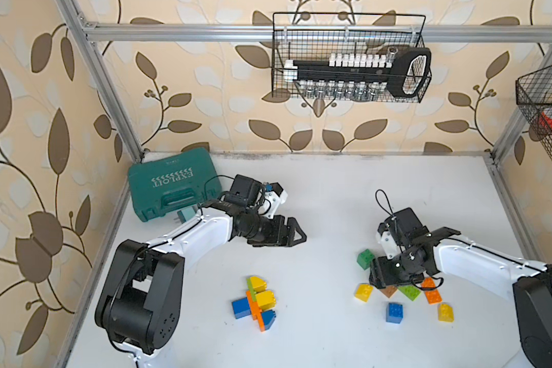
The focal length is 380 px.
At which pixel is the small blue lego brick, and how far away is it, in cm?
(241, 308), 88.4 cm
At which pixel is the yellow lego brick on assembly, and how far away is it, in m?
(266, 299), 0.896 m
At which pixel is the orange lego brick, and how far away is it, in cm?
(257, 312), 87.2 cm
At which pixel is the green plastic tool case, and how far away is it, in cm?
(161, 187), 108.9 cm
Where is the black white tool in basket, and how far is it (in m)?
(348, 75), 0.861 m
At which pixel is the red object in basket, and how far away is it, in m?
(550, 118), 0.895 m
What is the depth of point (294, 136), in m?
1.208
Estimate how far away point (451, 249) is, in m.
0.632
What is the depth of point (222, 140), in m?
1.227
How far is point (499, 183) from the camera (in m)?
1.191
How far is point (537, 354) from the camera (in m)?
0.486
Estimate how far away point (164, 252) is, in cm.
52.0
